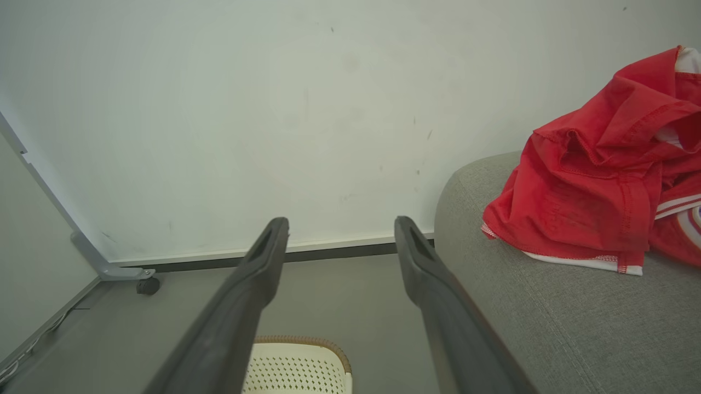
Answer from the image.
The spot at pixel [374, 294] is how far from the camera in meters? -> 0.679 metres
depth of the spot at pixel [291, 111]
(in meters) -> 0.602 metres
How far are the spot at pixel [291, 111] and the spot at pixel [72, 148] from each other in meters? -> 0.640 metres
What's the z-distance of the spot at pixel [366, 273] from the camera in meters? -> 0.744 metres
If you measured from the camera, would the spot at pixel [471, 163] or the spot at pixel [617, 157] be closer? -> The spot at pixel [617, 157]
